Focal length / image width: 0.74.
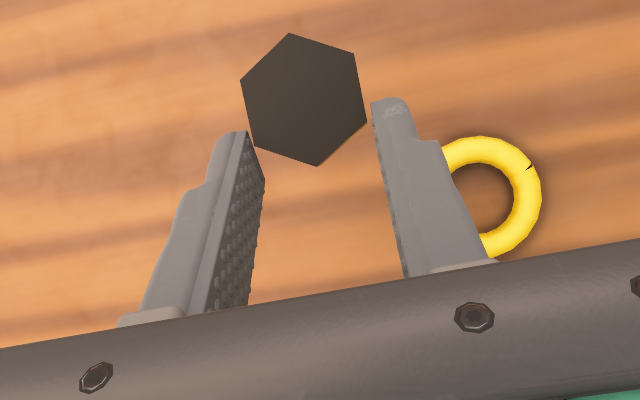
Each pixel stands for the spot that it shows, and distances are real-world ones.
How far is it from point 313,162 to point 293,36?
0.04m

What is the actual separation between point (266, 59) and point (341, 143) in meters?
0.03

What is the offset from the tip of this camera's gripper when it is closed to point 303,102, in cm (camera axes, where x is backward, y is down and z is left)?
(0.9, -1.1, 0.3)

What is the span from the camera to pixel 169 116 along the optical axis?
1.032 ft

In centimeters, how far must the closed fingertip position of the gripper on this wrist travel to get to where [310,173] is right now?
15.8

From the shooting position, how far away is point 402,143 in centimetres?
11.8

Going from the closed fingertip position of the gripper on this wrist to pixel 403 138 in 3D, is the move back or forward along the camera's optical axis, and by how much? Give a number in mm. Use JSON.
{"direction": "back", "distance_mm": 31}

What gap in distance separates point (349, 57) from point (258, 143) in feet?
0.12

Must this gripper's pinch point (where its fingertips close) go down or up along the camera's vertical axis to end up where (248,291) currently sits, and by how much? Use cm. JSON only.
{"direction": "down", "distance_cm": 4.0}

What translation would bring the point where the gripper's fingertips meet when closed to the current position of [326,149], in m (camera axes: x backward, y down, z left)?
(0.009, 0.003, -0.004)

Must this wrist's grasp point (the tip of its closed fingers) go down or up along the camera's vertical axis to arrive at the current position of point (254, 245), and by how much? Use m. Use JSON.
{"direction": "down", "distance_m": 0.030}

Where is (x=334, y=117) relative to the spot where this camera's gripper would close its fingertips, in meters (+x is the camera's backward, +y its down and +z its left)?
(0.010, -0.006, -0.006)

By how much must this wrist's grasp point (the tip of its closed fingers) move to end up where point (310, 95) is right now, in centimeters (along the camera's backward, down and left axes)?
(1.0, -1.3, 0.1)

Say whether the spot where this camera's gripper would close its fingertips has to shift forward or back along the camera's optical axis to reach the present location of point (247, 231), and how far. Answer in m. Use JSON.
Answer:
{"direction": "back", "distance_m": 0.025}

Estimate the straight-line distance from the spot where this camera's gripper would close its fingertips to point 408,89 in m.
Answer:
0.16

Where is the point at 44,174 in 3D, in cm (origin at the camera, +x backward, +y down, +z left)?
(-32.9, -1.7, 18.8)

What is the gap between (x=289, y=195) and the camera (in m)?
0.31

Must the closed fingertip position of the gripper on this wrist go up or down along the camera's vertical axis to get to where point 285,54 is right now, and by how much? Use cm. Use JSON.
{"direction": "up", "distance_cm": 2.5}

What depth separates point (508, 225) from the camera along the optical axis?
28.7 cm

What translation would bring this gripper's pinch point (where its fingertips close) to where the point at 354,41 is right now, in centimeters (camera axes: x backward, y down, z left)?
(-14.5, -8.0, -2.3)
